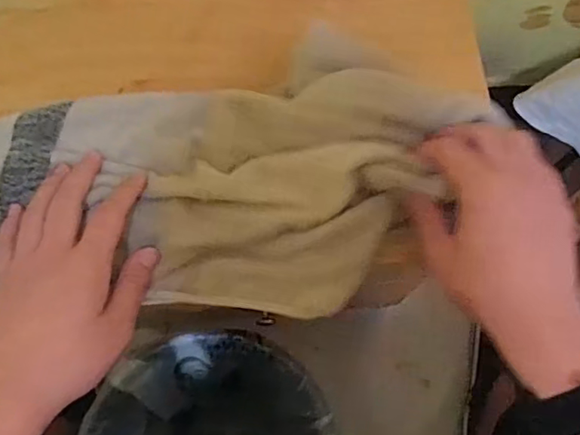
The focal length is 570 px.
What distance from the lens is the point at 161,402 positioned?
59.8 centimetres

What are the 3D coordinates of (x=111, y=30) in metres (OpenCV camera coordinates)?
(-0.144, -0.152, 0.463)

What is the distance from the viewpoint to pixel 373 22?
1.387ft

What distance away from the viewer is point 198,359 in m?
0.59

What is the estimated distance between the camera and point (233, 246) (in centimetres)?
38.4

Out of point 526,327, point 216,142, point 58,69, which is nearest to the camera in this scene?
point 526,327

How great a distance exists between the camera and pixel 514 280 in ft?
1.02

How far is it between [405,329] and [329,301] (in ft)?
1.53

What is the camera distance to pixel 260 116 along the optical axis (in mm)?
397

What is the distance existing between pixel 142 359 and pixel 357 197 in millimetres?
313

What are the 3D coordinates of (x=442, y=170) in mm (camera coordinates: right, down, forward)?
(97, -30, 354)

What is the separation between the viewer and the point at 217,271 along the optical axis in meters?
0.39

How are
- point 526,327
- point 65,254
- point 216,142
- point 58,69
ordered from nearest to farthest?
point 526,327
point 65,254
point 216,142
point 58,69

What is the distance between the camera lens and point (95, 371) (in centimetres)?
33.4

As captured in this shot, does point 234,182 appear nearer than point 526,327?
No

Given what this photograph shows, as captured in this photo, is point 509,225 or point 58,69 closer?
point 509,225

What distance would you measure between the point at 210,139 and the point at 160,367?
0.946 ft

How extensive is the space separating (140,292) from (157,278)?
16 millimetres

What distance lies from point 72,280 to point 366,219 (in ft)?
0.62

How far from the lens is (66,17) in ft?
1.49

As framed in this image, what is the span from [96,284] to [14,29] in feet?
0.75

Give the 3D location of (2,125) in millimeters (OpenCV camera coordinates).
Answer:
(-203, -66, 412)

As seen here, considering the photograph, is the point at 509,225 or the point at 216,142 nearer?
the point at 509,225
